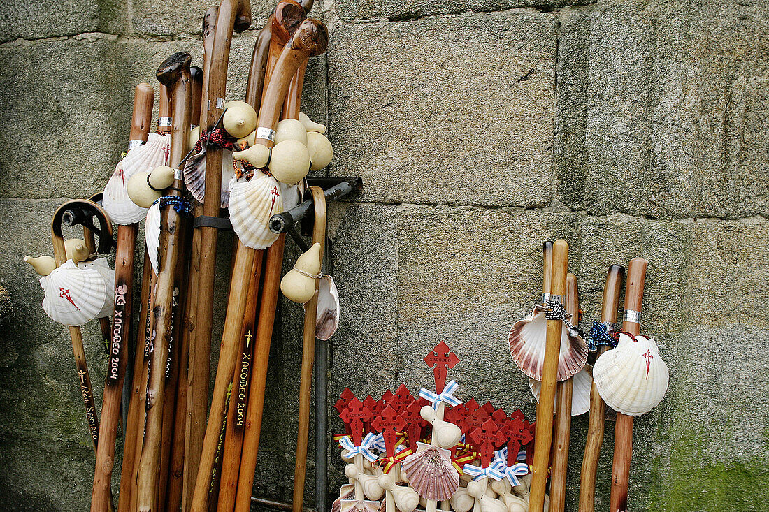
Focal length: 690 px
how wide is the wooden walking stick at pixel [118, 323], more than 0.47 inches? Yes
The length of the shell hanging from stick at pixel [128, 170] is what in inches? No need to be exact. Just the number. 6
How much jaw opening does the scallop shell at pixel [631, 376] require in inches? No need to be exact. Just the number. 4
